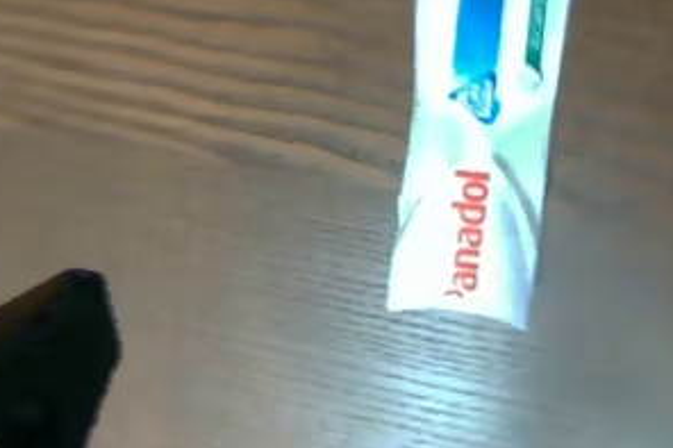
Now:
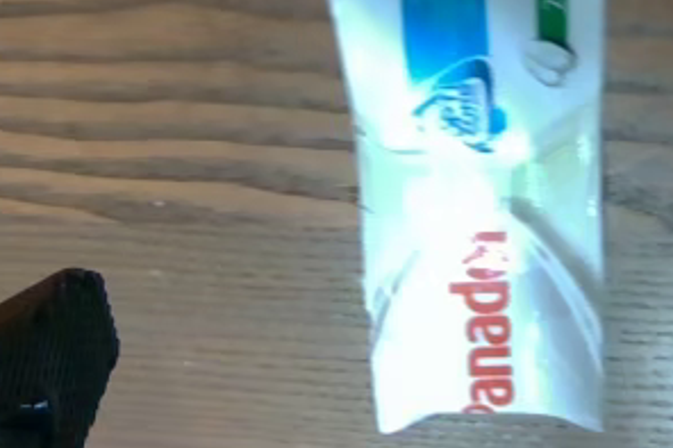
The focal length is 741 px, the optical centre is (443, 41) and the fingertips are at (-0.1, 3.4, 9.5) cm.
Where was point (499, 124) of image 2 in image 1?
[496, 109]
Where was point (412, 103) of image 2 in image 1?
[451, 89]
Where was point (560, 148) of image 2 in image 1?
[527, 130]
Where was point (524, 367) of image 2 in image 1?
[485, 266]
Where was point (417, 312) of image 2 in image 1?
[429, 219]
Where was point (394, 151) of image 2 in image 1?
[435, 115]
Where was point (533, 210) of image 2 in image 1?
[507, 164]
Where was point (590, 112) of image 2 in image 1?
[547, 112]
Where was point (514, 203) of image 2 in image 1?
[498, 157]
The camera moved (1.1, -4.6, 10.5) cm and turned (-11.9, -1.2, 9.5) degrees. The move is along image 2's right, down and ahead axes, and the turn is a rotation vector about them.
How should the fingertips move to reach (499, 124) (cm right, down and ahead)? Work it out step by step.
Same point in image 1: (496, 109)
Lens distortion: small
With the camera's turn undone = (496, 109) rotated by (11.9, 1.2, -9.5) degrees = (510, -56)
Disparity in y = -56 - 124 = -180 px
Pixels from centre = -56 - 41 = -97 px
Depth = (focal length * move down - pixels from centre * move ahead) / disparity = (741 * (-4.6) - (-97) * 10.5) / (-180) = (-3408.6 - (-1018.5)) / (-180) = -2390.1 / (-180) = 13.3 cm
Right of the camera = (x - centre x) * depth / focal length = (499 - 443) * 13.3 / 741 = 1.0 cm
Down from the camera = (y - centre y) * depth / focal length = (124 - 41) * 13.3 / 741 = 1.5 cm
From the fingertips = (right, down, depth) - fingertips = (1.0, 1.5, 13.3) - (-0.1, 3.4, 9.5) = (1.1, -1.9, 3.8) cm
Between the fingers? no
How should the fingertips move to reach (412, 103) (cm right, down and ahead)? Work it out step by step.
Same point in image 1: (451, 89)
Lens distortion: small
With the camera's turn undone = (451, 89) rotated by (11.9, 1.2, -9.5) degrees = (462, -68)
Disparity in y = -68 - 103 = -171 px
Pixels from centre = -68 - 41 = -109 px
Depth = (focal length * move down - pixels from centre * move ahead) / disparity = (741 * (-4.6) - (-109) * 10.5) / (-171) = (-3408.6 - (-1144.5)) / (-171) = -2264.1 / (-171) = 13.2 cm
Right of the camera = (x - centre x) * depth / focal length = (412 - 443) * 13.2 / 741 = -0.6 cm
Down from the camera = (y - centre y) * depth / focal length = (103 - 41) * 13.2 / 741 = 1.1 cm
From the fingertips = (right, down, depth) - fingertips = (-0.6, 1.1, 13.2) - (-0.1, 3.4, 9.5) = (-0.5, -2.3, 3.7) cm
Between the fingers? no
